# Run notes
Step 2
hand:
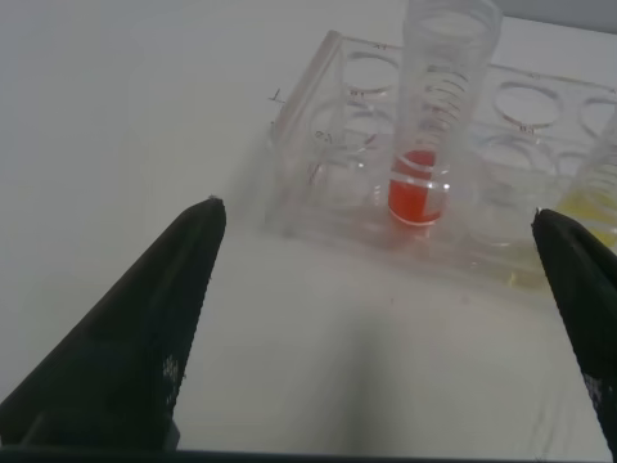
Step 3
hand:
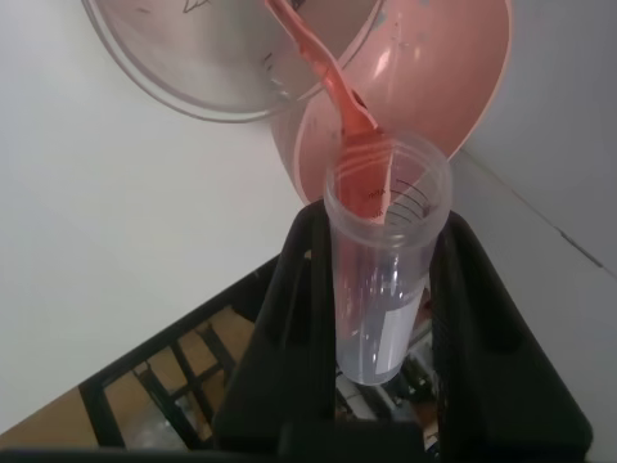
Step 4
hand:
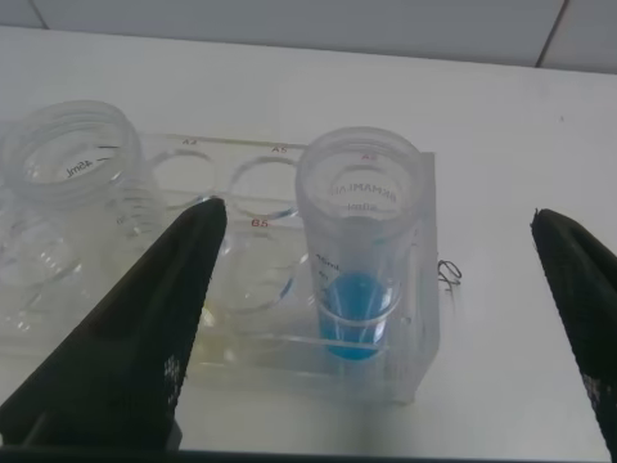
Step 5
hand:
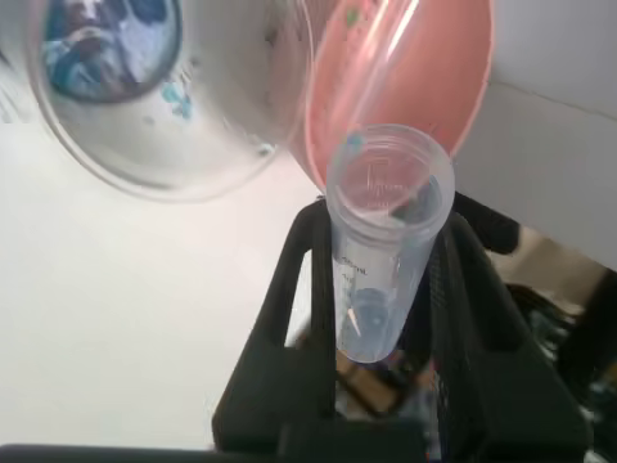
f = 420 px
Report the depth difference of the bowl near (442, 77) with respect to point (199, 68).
It's 5.2 centimetres deeper.
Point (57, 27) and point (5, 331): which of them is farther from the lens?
I'd go with point (5, 331).
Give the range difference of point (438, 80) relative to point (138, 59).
Looks like 7.5 centimetres.
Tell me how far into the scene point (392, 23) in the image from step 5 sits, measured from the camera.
Around 25.5 centimetres.
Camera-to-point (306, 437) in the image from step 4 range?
Point (306, 437) in the image from step 4 sits about 17.6 centimetres away.
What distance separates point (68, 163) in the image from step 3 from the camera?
21.9 centimetres.
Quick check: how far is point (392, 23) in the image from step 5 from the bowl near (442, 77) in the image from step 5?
That's roughly 5.2 centimetres.
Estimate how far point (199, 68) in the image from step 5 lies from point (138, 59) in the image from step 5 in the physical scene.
Roughly 3.2 centimetres.
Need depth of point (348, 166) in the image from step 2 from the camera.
I'd say 25.5 centimetres.
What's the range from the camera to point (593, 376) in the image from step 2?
Estimated at 8.5 centimetres.
